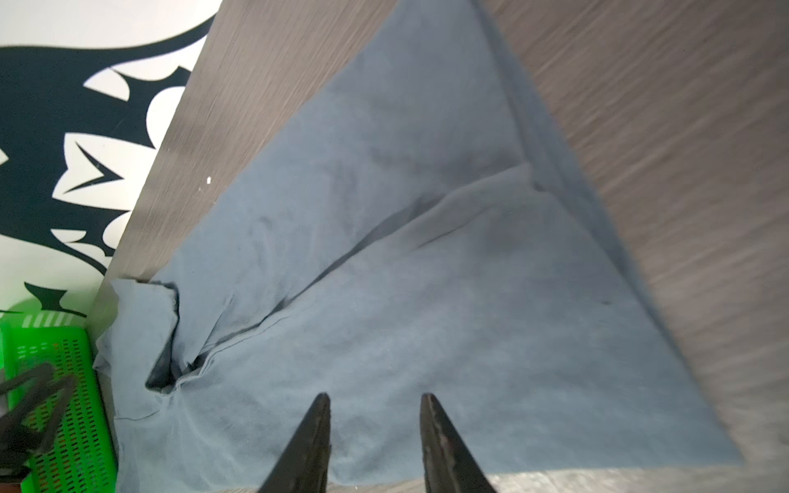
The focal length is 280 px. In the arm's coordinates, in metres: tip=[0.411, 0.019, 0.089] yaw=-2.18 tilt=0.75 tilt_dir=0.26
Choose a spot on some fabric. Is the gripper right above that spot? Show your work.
Fabric: at (407, 257)
Going straight down, the gripper lands at: (449, 344)
Offset right in the image ≈ -0.025 m
Offset up in the image ≈ 0.044 m
Image right, in the arm's axes = (cos(yaw), sin(yaw)) = (cos(-2.18), sin(-2.18)) = (-0.572, -0.820)
Image up, in the arm's axes = (-sin(yaw), cos(yaw)) = (0.820, -0.572)
Move = offset right · image right + offset up · image up = -0.025 · (-0.572, -0.820) + 0.044 · (0.820, -0.572) = (0.050, -0.005) m
Goal = tip + move = (0.411, 0.019) + (0.050, -0.005) = (0.461, 0.014) m
Distance to move = √(0.050² + (-0.005)²) = 0.050 m
Lined up (within 0.02 m)? 0.050 ≥ 0.02, so no
